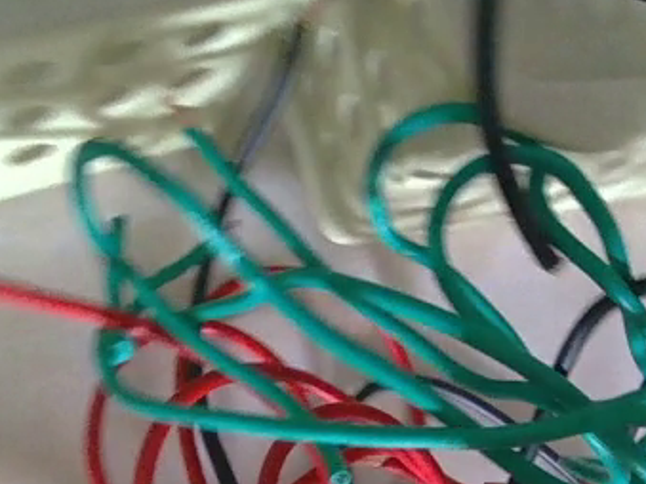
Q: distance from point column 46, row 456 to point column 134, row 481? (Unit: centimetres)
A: 1.8 centimetres
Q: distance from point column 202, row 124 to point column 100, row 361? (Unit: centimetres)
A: 5.5 centimetres
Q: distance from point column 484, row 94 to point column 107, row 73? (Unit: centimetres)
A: 6.1 centimetres
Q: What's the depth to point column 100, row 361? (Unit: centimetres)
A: 14.9 centimetres
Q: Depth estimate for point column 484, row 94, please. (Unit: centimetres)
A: 10.4 centimetres
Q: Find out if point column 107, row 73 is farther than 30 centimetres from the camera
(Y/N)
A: N
